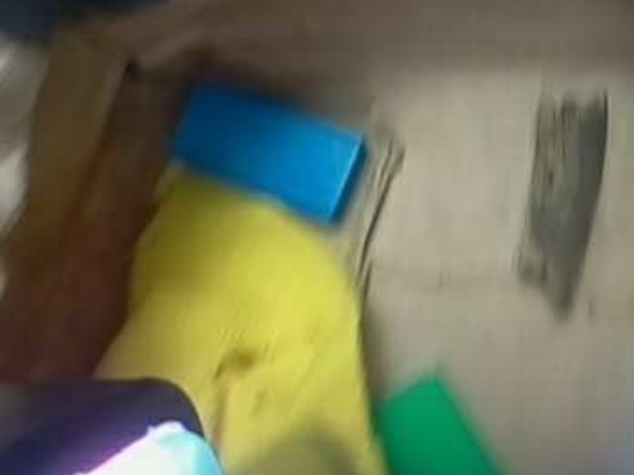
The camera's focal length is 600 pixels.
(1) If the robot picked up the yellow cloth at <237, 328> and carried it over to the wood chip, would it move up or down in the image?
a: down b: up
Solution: b
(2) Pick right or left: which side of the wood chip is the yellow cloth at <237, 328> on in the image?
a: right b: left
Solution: b
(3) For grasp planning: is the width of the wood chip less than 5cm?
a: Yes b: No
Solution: a
